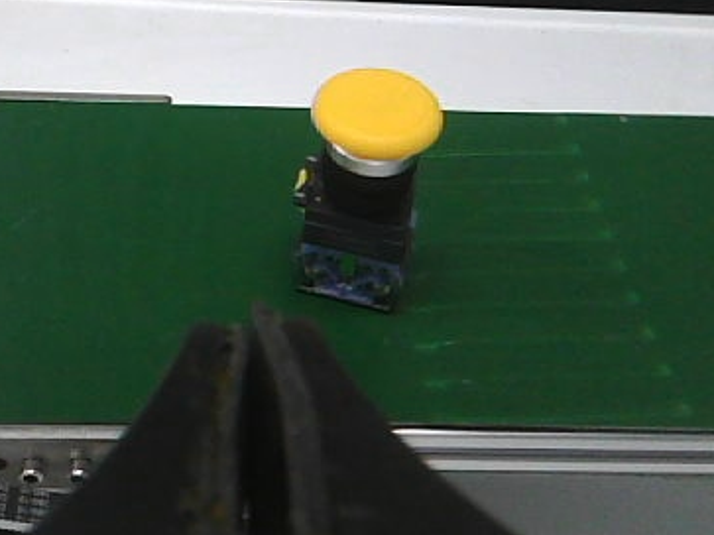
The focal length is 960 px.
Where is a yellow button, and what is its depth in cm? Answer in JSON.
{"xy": [374, 113], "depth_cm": 28.1}
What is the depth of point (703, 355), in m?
0.31
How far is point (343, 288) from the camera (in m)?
0.32
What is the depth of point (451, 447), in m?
0.29
